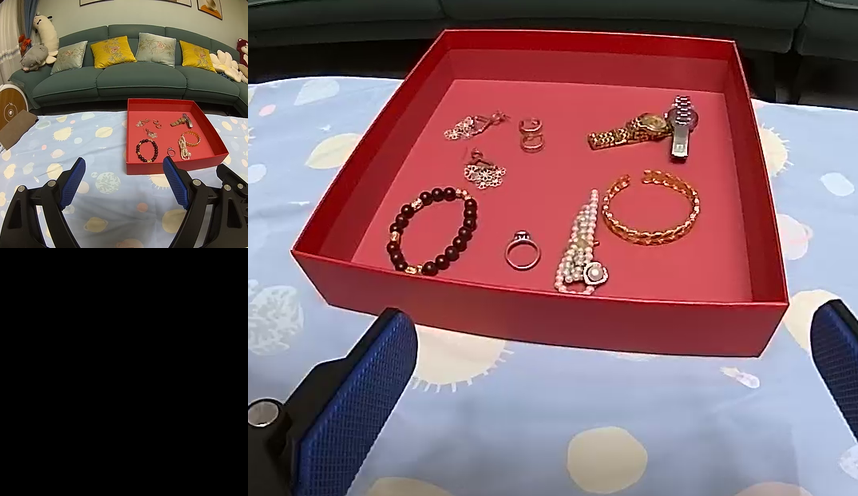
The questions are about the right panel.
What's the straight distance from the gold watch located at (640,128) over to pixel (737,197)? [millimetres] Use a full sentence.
The real-world distance between the gold watch located at (640,128) and pixel (737,197) is approximately 86 millimetres.
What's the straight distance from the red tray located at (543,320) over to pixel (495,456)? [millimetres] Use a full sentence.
The real-world distance between the red tray located at (543,320) and pixel (495,456) is approximately 68 millimetres.
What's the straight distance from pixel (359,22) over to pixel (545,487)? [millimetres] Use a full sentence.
The real-world distance between pixel (359,22) and pixel (545,487) is approximately 1024 millimetres.
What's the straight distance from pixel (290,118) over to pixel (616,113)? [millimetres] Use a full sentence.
The real-world distance between pixel (290,118) and pixel (616,113) is approximately 295 millimetres.
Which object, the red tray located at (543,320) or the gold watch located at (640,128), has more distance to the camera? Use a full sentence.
Comparing the gold watch located at (640,128) and the red tray located at (543,320), the more distant object is the gold watch.
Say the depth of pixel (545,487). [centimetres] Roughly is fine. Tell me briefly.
Pixel (545,487) is at a depth of 20 centimetres.
